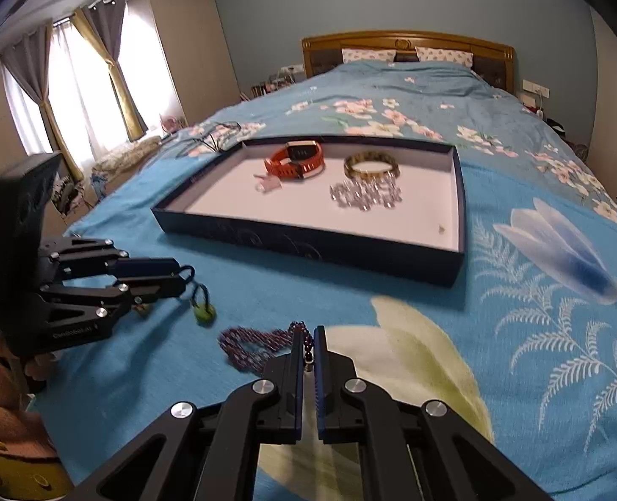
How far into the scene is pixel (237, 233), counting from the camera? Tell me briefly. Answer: It's about 0.208m away.
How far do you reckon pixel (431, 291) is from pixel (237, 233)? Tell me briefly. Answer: Approximately 0.153m.
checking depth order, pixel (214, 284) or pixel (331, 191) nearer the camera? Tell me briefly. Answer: Pixel (214, 284) is in front.
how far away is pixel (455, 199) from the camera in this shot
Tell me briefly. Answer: 0.208m or so.
